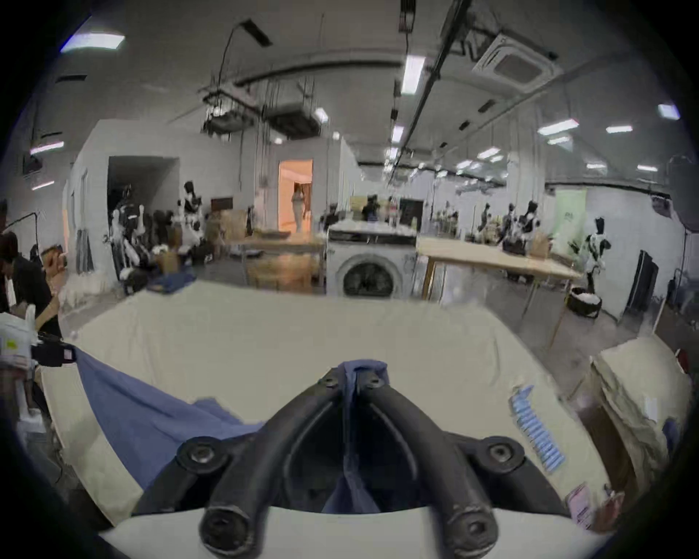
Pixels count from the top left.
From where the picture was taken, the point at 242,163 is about 16.4 ft away.
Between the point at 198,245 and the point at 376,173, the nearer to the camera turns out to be the point at 198,245.
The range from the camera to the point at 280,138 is 17.2 ft.
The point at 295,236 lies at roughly 5.6 ft from the camera.
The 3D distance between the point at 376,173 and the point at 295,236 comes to 22.6 ft.
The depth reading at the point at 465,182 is 21.8 ft.
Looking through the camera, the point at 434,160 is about 22.6 ft away.
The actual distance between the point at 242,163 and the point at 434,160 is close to 22.7 ft.
